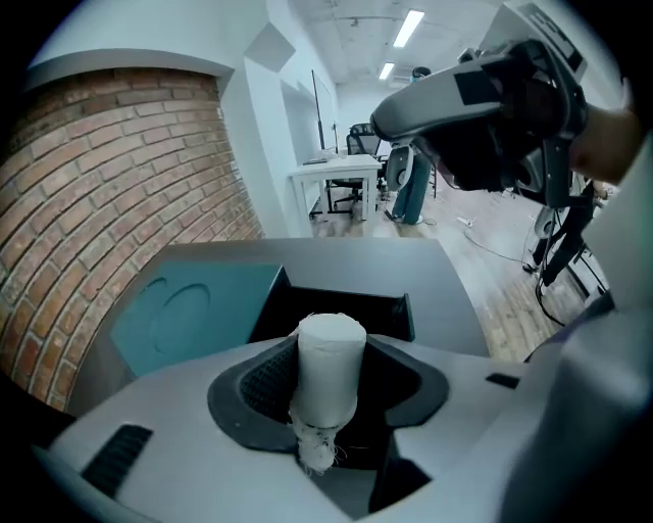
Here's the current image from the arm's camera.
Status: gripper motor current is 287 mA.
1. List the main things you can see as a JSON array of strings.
["white cylinder with frayed end", "black open container", "teal panel", "grey tabletop", "brick wall", "white desk", "black office chair", "ceiling lights", "handheld gripper-like device", "people", "cables"]
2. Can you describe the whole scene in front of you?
I'm in a bright indoor workspace with white walls, a curved-looking brick section and a wood-look floor. My gripper is around a white cylinder with frayed, stringy material at its lower end, above a grey surface with a black open container and a teal lid-like panel. In the background there are a white desk, a black office chair and other people, and another gripper-like device is held up on the right.
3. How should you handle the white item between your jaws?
Grip gently, avoiding the loose fibres.
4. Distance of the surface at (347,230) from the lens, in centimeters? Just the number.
171.7
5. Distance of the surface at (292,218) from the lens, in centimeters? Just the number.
104.5
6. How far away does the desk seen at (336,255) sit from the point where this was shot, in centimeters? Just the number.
25.6
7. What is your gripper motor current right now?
My gripper motor current is 287 mA.
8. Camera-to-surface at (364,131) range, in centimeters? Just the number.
169.6
